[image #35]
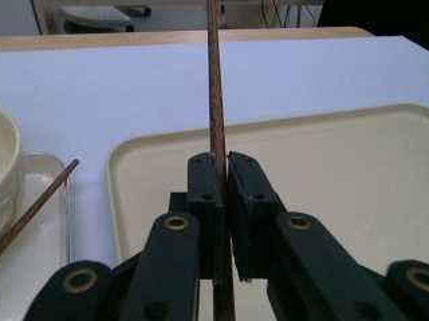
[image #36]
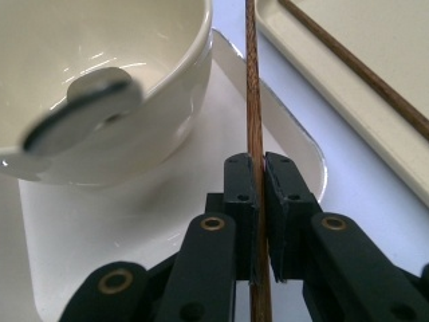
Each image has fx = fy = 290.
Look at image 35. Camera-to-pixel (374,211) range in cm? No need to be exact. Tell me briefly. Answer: Maybe 25 centimetres.
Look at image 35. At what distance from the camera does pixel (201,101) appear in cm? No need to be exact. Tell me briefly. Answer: Maybe 33 centimetres.
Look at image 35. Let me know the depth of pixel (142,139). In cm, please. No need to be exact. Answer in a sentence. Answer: Its depth is about 26 centimetres.
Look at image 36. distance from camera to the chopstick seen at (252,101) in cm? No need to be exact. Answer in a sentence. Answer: The camera is 12 centimetres from the chopstick seen at (252,101).
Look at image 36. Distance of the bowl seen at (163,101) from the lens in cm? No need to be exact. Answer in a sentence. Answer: It's roughly 10 centimetres from the lens.
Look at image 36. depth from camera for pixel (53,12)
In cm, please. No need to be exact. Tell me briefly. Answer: Around 16 centimetres.
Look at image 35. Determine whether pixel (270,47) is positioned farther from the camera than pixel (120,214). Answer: yes
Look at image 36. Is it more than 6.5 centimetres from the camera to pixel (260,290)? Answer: yes
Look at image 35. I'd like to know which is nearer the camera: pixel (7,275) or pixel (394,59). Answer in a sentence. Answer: I'd say pixel (7,275).
